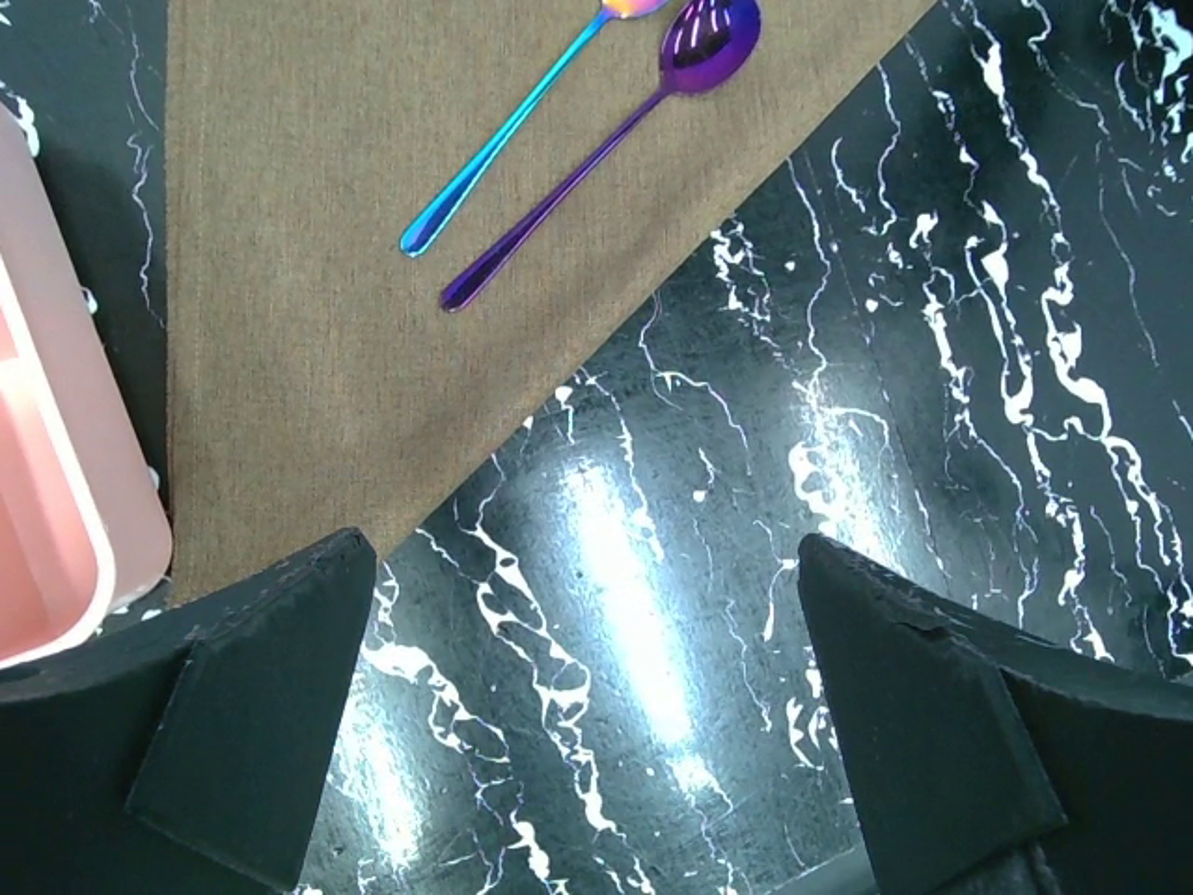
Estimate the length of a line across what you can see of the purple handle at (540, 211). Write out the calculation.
Actual size ≈ 15.3 cm
Edges: (443, 309), (662, 90)
Apparent size = sqrt((662 - 443)^2 + (309 - 90)^2) = 310 px
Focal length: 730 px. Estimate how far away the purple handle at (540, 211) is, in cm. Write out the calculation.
Depth = focal length * actual size / apparent size = 730 * 15.3 / 310 = 36.0 cm
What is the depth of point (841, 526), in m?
0.369
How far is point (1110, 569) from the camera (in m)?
0.401
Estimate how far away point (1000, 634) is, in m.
0.094
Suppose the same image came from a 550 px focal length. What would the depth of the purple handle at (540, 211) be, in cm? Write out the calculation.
Depth = focal length * actual size / apparent size = 550 * 15.3 / 310 = 27.1 cm
